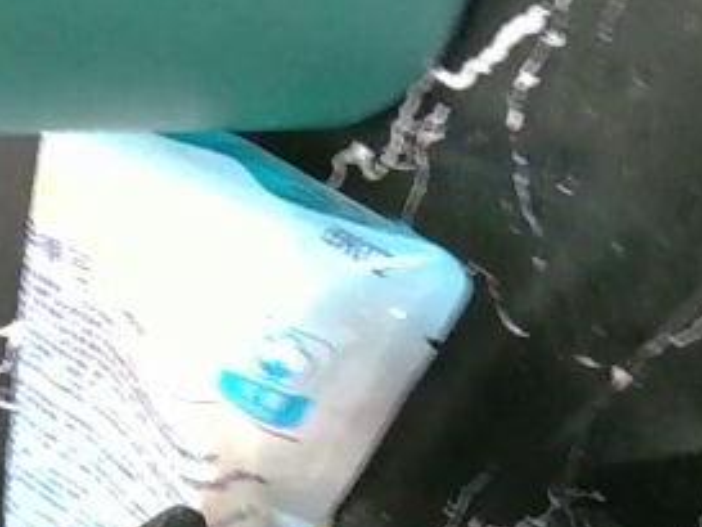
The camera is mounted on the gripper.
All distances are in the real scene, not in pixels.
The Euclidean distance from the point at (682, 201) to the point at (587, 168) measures 1.4 centimetres.
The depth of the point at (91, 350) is 16.9 centimetres.
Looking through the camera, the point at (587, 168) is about 14.1 centimetres away.
